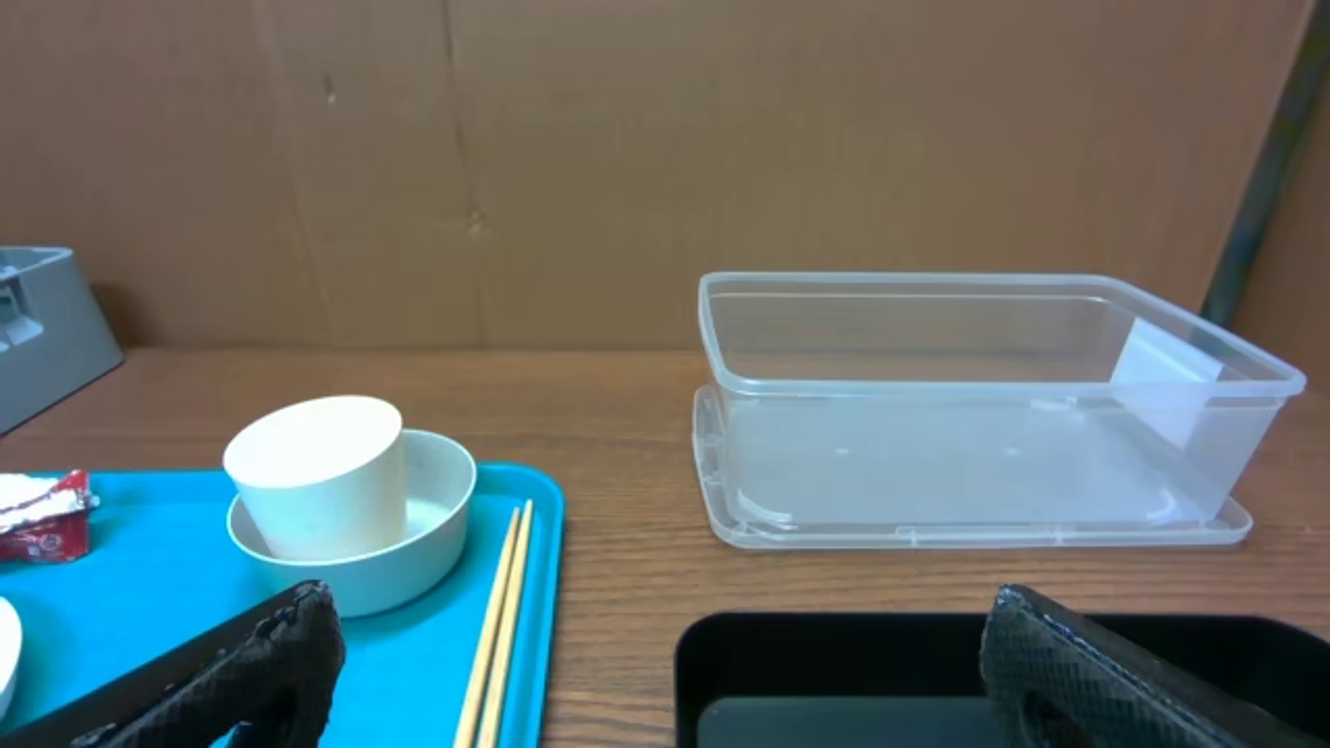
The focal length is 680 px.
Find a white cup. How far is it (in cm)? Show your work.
Location: (312, 460)
Edge pixels: (310, 401), (318, 559)
Apparent size = sqrt((318 - 310)**2 + (559 - 401)**2) = 158 px
Physical size ~ 7.9 cm
Distance = focal length * physical size / apparent size = 680 * 7.9 / 158 = 34.0 cm
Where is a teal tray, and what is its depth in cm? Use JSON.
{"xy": [163, 580], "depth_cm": 35.6}
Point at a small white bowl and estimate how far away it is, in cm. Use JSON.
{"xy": [377, 580], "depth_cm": 32.0}
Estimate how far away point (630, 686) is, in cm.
30.1
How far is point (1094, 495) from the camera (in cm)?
38.5
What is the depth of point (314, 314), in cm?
62.8
